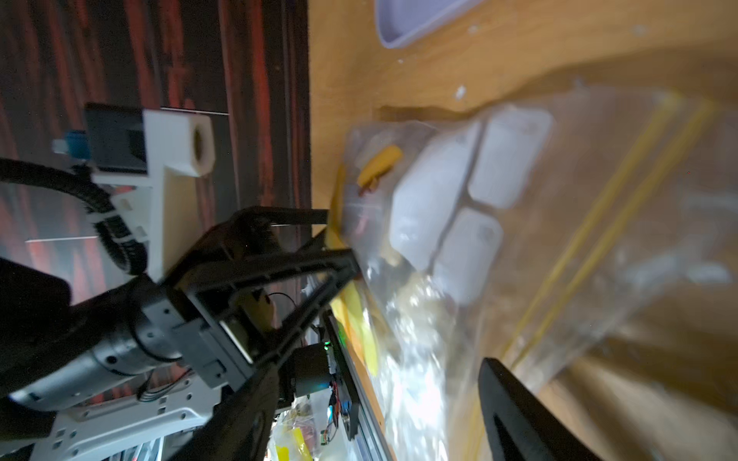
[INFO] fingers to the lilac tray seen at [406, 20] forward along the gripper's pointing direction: 5.3 in
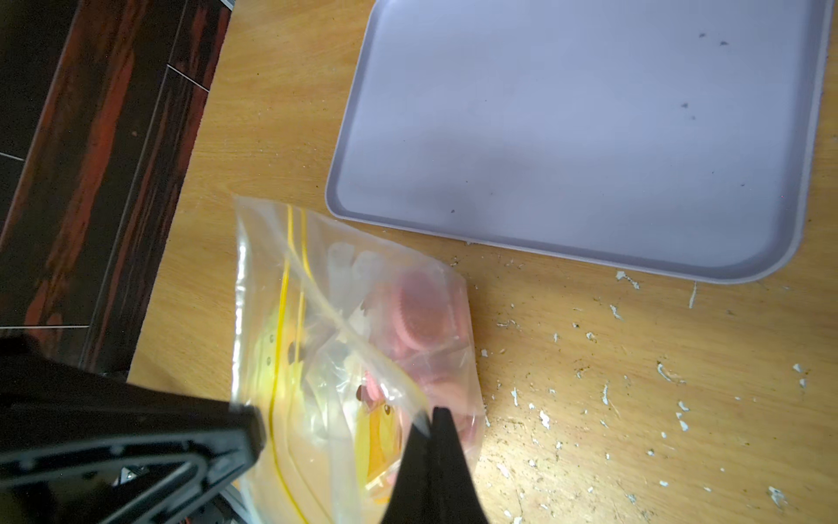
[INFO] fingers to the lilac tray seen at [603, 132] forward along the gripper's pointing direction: 7.3 in
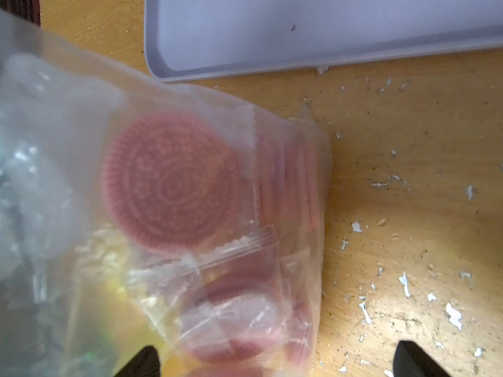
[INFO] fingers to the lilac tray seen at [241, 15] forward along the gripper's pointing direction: 6.7 in
